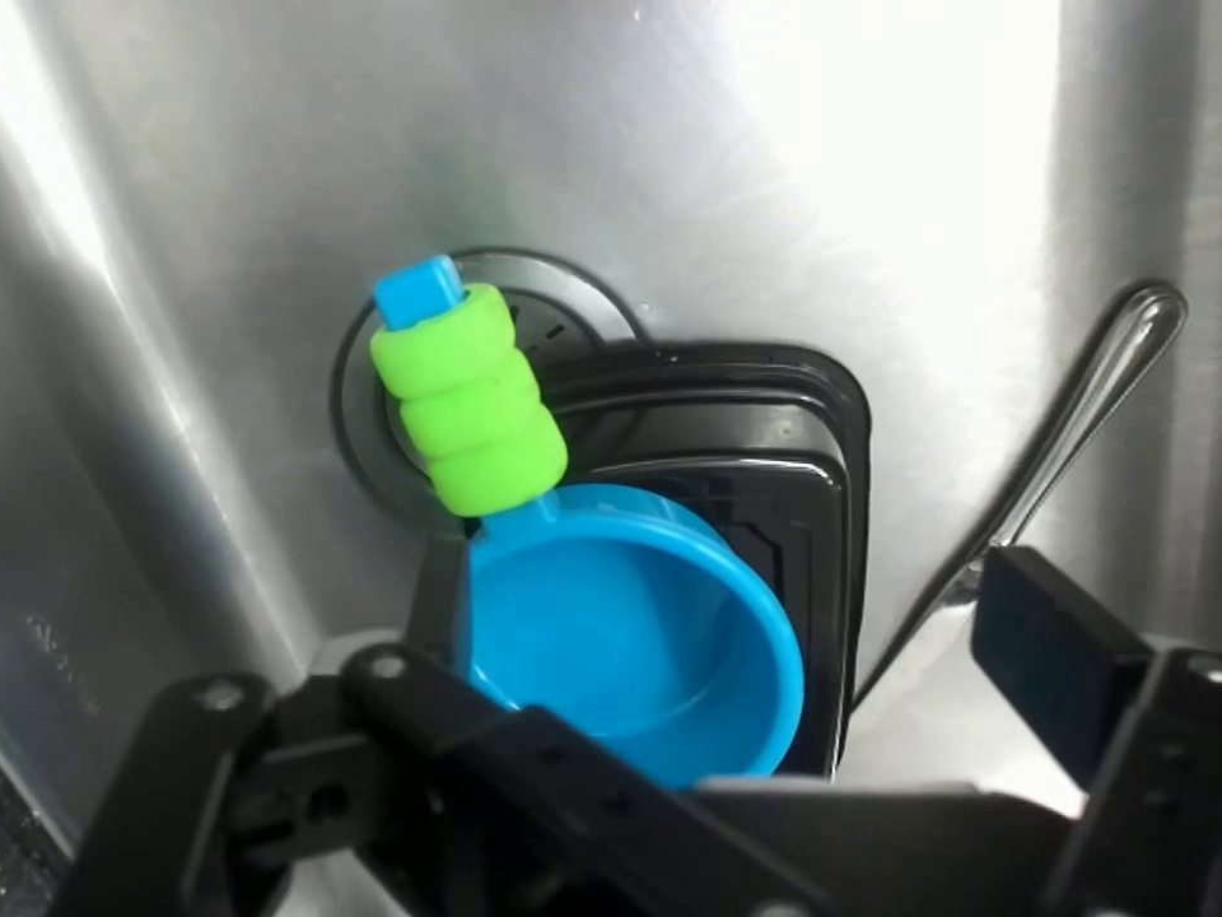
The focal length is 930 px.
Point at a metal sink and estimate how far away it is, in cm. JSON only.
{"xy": [862, 191], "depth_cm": 30.0}
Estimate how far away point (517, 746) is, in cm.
9.2
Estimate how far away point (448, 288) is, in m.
0.221
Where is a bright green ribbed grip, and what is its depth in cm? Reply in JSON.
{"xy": [475, 415], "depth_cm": 22.6}
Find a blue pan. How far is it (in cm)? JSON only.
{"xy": [621, 636], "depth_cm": 29.8}
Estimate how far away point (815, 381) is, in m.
0.322
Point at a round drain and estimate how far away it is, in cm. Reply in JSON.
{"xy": [564, 311], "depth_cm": 31.7}
